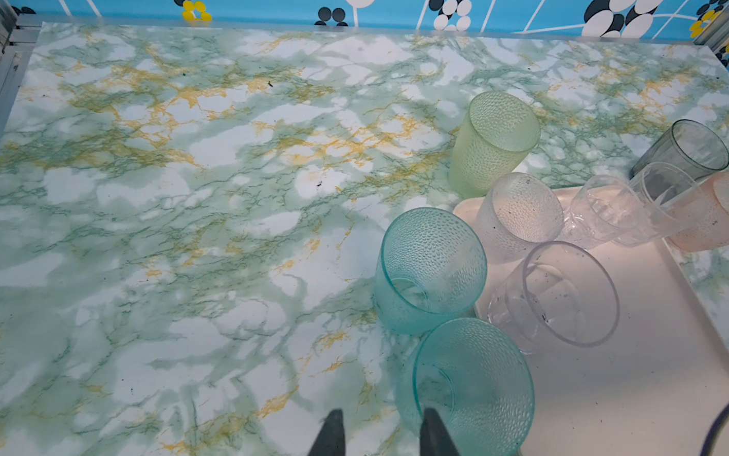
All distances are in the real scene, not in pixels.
* **the spot at pixel (374, 8) ↔ the spot at pixel (560, 21) distance:** 0.348 metres
* **sensor-to-spot at pixel (690, 2) distance:** 0.619 metres
* **far object the spot at pixel (374, 8) vs the spot at pixel (334, 275):** the spot at pixel (374, 8)
* **the spot at pixel (560, 21) camera range:** 0.613 metres
